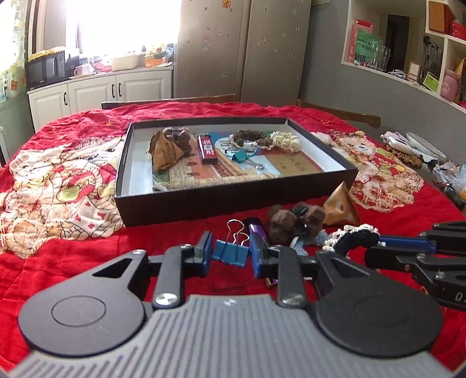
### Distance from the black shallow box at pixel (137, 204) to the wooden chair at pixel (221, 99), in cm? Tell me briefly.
Around 57.9 cm.

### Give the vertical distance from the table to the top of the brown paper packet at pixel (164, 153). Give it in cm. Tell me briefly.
Its top is 5.1 cm up.

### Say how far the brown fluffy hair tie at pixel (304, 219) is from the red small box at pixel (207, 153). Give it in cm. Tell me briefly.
Somewhere around 18.0 cm.

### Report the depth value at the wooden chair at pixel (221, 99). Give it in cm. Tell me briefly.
Roughly 68.4 cm.

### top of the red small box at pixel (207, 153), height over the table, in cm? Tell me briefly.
It reaches 1.6 cm.

